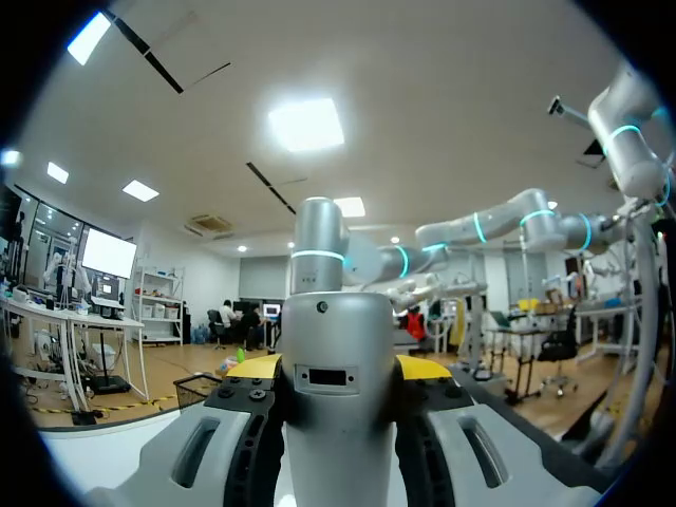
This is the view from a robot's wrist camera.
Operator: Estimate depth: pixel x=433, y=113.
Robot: roughly 1.63 m
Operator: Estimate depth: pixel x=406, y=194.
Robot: roughly 3.12 m
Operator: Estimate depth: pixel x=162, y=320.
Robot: roughly 3.24 m
